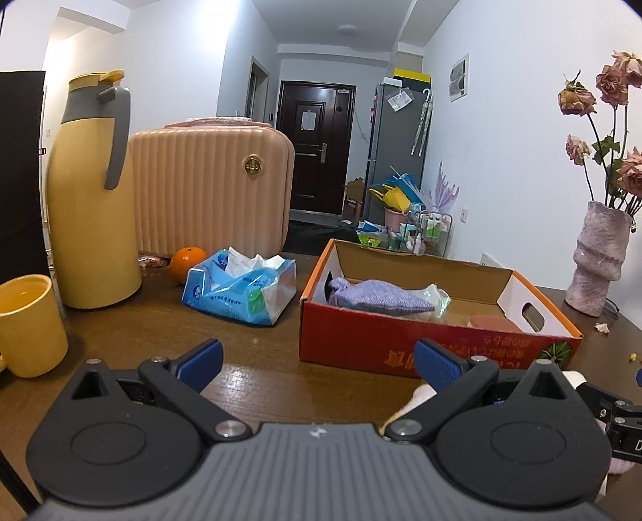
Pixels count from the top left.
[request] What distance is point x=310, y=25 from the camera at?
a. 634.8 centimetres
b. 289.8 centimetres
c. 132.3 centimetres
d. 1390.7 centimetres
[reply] b.
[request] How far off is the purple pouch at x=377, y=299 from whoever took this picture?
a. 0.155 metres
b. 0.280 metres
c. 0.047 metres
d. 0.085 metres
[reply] b.
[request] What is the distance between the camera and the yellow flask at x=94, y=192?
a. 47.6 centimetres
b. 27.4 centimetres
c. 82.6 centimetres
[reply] b.
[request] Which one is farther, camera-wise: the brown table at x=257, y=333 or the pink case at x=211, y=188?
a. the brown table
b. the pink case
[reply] b.
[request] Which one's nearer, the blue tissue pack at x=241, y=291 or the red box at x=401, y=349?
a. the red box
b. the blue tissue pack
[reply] a.
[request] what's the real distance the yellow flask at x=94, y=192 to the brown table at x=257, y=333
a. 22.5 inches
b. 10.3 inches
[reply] b.
